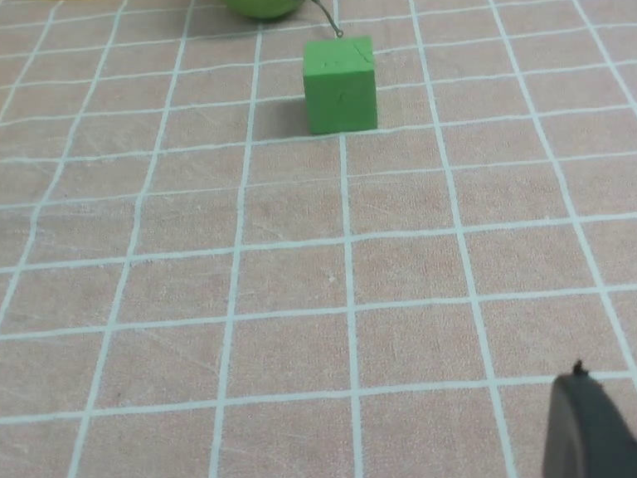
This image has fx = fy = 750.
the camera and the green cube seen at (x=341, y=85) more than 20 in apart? no
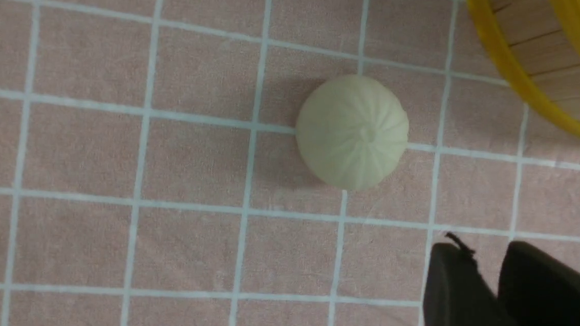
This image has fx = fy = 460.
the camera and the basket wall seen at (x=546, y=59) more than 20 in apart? no
